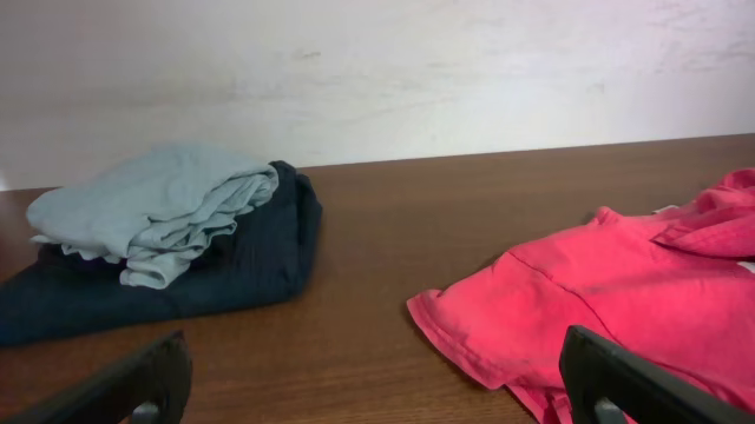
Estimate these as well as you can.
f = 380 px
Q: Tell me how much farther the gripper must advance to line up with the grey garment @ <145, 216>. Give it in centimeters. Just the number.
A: 22
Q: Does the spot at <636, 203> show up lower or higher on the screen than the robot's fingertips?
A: higher
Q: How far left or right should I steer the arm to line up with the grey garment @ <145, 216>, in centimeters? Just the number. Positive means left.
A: 20
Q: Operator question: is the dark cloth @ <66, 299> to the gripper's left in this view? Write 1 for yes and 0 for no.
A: 1
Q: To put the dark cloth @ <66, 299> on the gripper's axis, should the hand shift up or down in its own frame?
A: down
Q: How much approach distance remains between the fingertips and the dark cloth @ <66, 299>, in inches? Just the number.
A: 7
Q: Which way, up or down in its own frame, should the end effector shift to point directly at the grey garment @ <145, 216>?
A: down
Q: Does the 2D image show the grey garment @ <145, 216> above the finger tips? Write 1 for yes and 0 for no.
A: 1
